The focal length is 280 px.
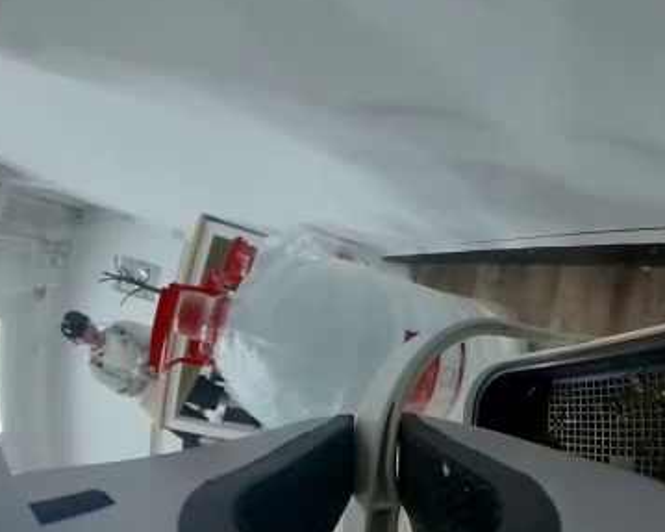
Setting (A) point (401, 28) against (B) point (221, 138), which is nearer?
(A) point (401, 28)

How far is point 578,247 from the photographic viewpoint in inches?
11.40

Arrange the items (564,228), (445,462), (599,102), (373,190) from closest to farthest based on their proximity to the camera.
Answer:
1. (445,462)
2. (599,102)
3. (564,228)
4. (373,190)

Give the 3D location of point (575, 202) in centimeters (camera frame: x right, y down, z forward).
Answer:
(23.9, -6.7, 21.7)

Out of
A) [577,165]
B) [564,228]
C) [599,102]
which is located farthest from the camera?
[564,228]

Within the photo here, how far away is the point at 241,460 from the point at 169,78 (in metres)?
0.322

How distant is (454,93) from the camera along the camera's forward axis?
0.531 ft

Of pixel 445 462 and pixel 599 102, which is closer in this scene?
pixel 445 462

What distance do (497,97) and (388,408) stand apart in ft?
0.631

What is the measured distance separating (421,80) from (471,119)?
4.9cm

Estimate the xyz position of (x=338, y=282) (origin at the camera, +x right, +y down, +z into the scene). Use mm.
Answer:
(7, 21, 356)

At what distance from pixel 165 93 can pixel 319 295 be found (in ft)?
0.959

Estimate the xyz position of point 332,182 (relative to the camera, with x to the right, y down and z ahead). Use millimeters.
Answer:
(-1, -122, 404)

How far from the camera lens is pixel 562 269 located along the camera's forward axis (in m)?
0.363

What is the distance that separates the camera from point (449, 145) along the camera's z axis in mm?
222

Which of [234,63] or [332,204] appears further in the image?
[332,204]

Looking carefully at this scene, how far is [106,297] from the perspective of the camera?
9.471 ft

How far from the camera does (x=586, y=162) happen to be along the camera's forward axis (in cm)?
16.0

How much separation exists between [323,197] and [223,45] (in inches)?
12.84

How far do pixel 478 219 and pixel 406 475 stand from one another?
13.95 inches

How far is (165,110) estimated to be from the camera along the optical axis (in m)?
0.302

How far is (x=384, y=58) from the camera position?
154 mm

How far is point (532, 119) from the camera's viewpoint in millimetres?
152
